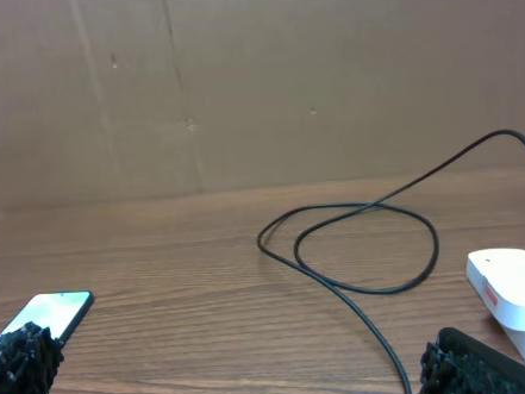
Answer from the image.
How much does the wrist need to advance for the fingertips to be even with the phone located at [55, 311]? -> 251 mm
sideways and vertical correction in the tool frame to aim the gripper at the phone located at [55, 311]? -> 205 mm to the left / 201 mm down
